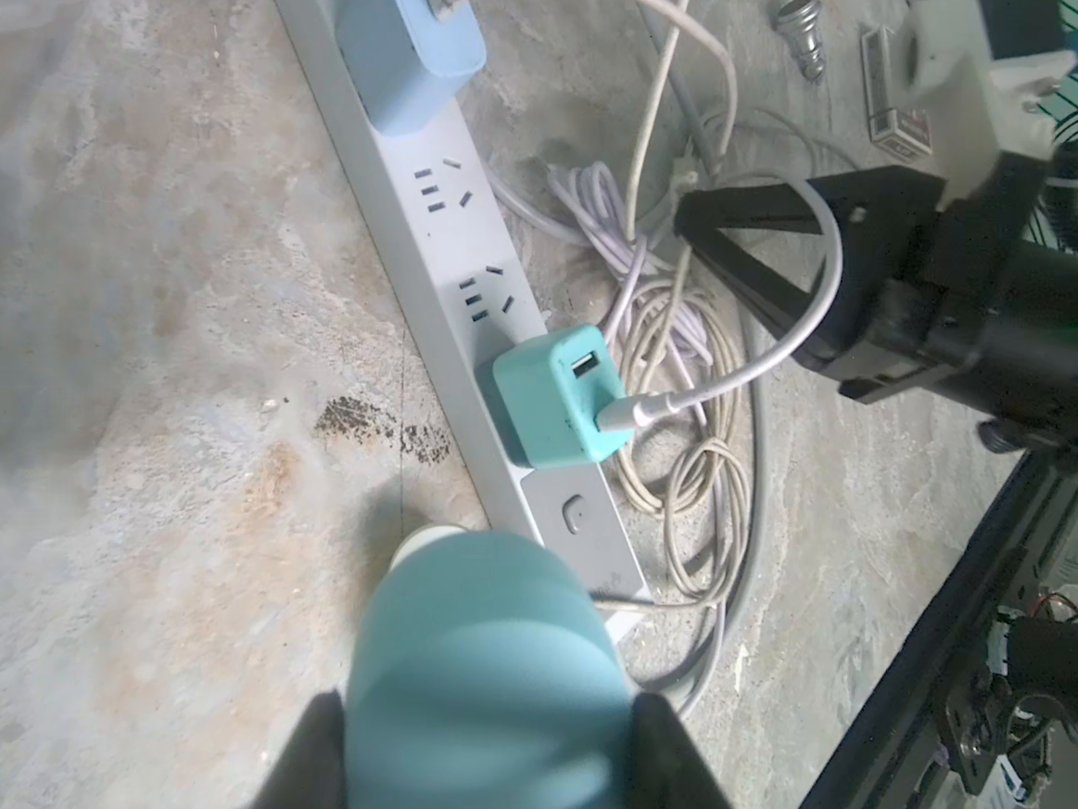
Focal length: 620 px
In the real world, how wide is the teal charger at (556, 376)? No need to be exact.
4 centimeters
Along the viewing direction, how far away is the teal charger at (556, 376)? No need to be exact.
20 centimeters
